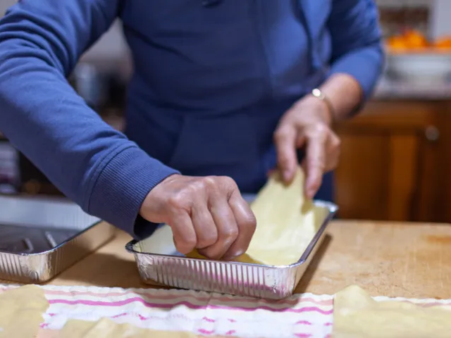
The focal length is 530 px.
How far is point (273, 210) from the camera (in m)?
0.792
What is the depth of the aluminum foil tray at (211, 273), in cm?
60.1
